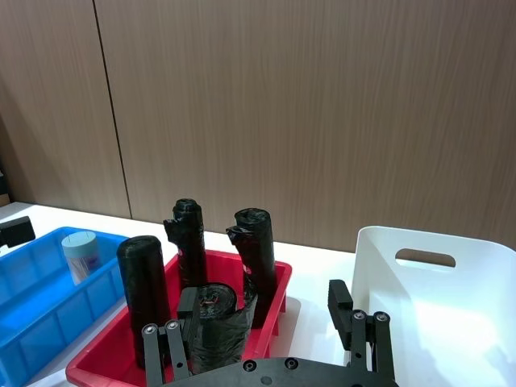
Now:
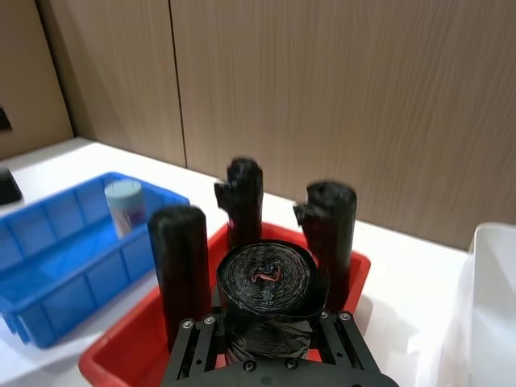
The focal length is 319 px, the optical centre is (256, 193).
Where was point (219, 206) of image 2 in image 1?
[169, 240]
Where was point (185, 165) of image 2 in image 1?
[130, 216]
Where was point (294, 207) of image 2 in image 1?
[227, 229]
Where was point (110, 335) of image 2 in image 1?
[89, 348]
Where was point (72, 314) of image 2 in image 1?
[43, 352]
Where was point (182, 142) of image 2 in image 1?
[126, 195]
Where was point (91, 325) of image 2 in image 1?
[62, 360]
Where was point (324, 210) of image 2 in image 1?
[248, 228]
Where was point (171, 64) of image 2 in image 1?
[112, 129]
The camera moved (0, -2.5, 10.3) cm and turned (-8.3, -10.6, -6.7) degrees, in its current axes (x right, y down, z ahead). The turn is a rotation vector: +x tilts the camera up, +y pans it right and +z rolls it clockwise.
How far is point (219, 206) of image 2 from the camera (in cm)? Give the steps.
Same point in image 1: (169, 240)
Lens distortion: small
With the camera's turn undone = (169, 240) rotated by (8.3, 10.6, 6.7) degrees = (228, 186)
Parallax in y = 186 − 206 = -20 px
Pixels from centre = 186 − 193 = -7 px
Depth = (focal length × move down − pixels from centre × move ahead) / parallax = (319 × (-2.5) − (-7) × 10.3) / (-20) = (-797.5 − (-72.1)) / (-20) = -725.4 / (-20) = 36.3 cm
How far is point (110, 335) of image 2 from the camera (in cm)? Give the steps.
Same point in image 1: (89, 348)
Lens distortion: small
With the camera's turn undone = (89, 348) rotated by (8.3, 10.6, 6.7) degrees = (153, 271)
Parallax in y = 271 − 335 = -64 px
Pixels from centre = 271 − 193 = 78 px
Depth = (focal length × move down − pixels from centre × move ahead) / parallax = (319 × (-2.5) − 78 × 10.3) / (-64) = (-797.5 − 803.4) / (-64) = -1600.9 / (-64) = 25.0 cm
